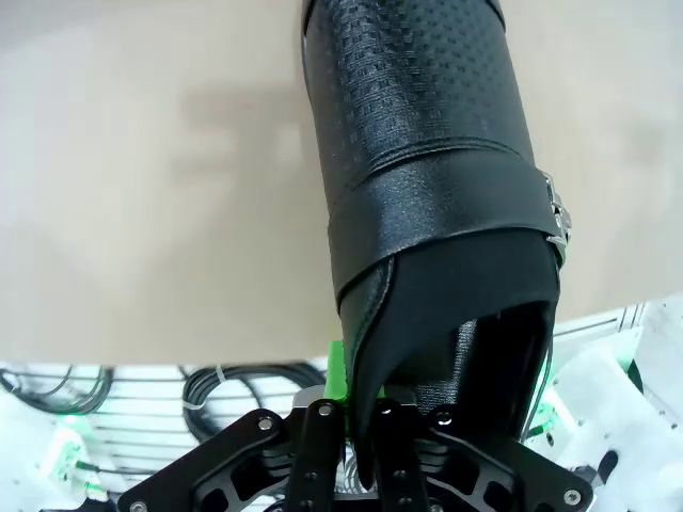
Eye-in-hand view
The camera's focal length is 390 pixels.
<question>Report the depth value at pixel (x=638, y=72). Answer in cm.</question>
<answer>19.1</answer>
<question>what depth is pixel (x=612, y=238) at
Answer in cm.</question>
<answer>23.9</answer>
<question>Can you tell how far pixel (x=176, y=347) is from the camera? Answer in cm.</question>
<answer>23.1</answer>
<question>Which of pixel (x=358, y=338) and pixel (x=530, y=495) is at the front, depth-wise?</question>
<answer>pixel (x=530, y=495)</answer>
